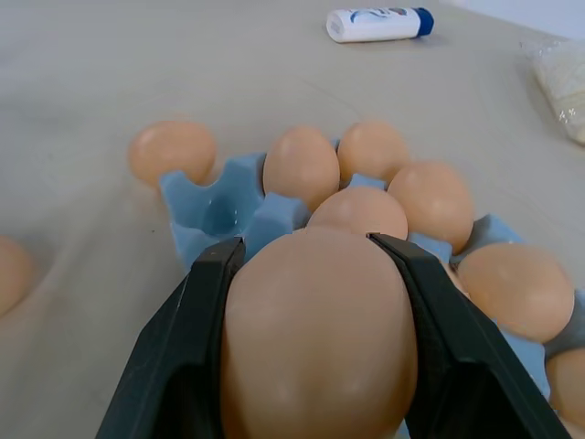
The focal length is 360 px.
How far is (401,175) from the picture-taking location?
7.09 inches

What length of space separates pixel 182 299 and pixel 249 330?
0.014 metres

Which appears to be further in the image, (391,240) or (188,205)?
(188,205)

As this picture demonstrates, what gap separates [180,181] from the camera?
18.7 centimetres

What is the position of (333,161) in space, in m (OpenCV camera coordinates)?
(0.025, -0.031, 0.197)

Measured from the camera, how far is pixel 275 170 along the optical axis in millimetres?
192

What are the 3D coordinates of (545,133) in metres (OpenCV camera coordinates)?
(0.218, -0.071, 0.301)

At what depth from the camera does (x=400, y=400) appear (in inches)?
2.42

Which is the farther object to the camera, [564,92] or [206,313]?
[564,92]

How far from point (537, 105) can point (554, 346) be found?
28.8cm

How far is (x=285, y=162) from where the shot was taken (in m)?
0.191

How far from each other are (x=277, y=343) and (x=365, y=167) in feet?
0.515

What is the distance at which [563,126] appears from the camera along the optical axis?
30.8cm

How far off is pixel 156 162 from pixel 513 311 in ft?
0.616

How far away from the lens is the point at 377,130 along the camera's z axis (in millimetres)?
210

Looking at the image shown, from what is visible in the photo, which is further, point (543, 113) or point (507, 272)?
point (543, 113)

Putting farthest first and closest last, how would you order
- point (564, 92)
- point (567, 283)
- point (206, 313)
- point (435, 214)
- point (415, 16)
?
point (415, 16), point (564, 92), point (435, 214), point (567, 283), point (206, 313)

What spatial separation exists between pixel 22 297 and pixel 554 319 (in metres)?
0.222

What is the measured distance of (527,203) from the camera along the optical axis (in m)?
0.236

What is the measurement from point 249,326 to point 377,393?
2.4 centimetres

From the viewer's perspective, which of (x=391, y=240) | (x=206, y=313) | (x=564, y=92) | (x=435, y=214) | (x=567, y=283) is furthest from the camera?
(x=564, y=92)

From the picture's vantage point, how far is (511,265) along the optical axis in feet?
0.467

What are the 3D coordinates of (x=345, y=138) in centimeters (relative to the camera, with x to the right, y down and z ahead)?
(3.5, -4.7, 21.1)
